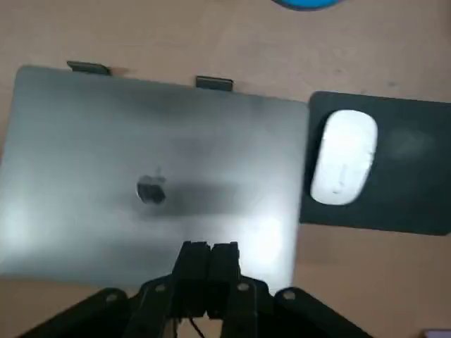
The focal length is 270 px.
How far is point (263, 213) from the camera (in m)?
0.276
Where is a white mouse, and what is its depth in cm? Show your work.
Pixel: (349, 136)
Opposite edges: (335, 204), (356, 110)
Apparent span = sqrt((356 - 335)^2 + (204 - 110)^2) = 96 px
Actual span: about 11.0 cm
Distance = focal length * actual span / apparent span = 270 * 11.0 / 96 = 30.9 cm
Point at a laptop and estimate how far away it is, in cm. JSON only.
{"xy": [89, 136], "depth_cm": 27.4}
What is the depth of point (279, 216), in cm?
27.7
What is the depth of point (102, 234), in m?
0.271
